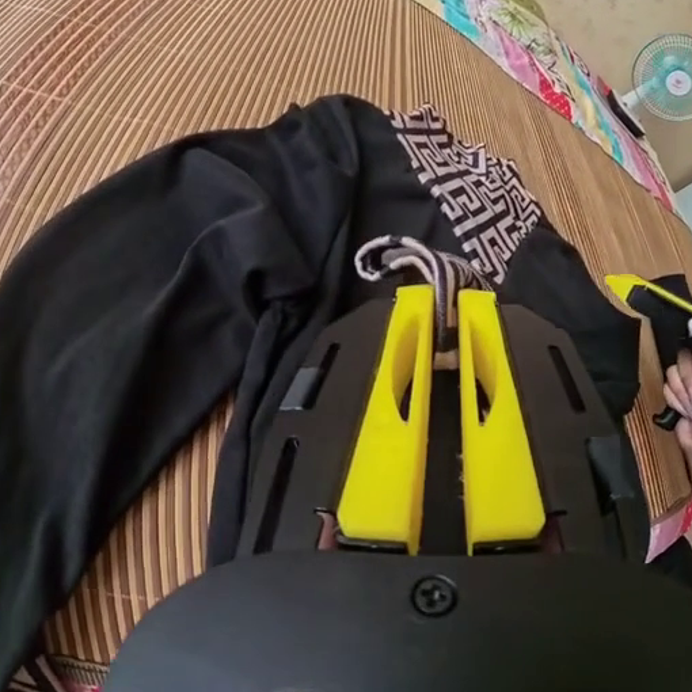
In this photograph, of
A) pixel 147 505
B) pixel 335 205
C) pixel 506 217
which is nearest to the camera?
pixel 147 505

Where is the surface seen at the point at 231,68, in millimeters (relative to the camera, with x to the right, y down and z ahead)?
(-149, -299, 360)

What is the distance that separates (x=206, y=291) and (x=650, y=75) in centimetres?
216.7

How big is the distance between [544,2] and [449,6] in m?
1.030

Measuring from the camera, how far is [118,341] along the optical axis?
232 mm

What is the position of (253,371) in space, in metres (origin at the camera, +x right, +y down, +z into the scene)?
(-0.062, 0.017, 0.257)

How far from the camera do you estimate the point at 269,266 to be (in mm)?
254

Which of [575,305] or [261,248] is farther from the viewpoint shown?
[575,305]

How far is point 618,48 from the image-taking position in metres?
1.258

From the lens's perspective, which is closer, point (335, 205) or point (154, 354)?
point (154, 354)

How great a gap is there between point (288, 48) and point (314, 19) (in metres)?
0.118

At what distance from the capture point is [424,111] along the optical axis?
45.1 centimetres

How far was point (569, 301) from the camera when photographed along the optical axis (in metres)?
0.469

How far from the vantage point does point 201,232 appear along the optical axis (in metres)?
0.282

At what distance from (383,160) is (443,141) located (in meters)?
0.139

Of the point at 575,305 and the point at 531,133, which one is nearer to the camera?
the point at 575,305

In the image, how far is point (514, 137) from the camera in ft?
2.083

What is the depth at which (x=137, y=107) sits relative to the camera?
0.985ft

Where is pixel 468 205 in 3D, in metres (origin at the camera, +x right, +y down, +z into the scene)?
(0.149, -0.176, 0.438)

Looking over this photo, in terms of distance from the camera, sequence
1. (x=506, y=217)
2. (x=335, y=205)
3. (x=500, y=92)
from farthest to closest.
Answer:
(x=500, y=92) → (x=506, y=217) → (x=335, y=205)

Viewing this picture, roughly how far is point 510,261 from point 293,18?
1.564ft

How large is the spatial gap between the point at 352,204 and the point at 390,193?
7.2cm

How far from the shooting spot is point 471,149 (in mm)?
507
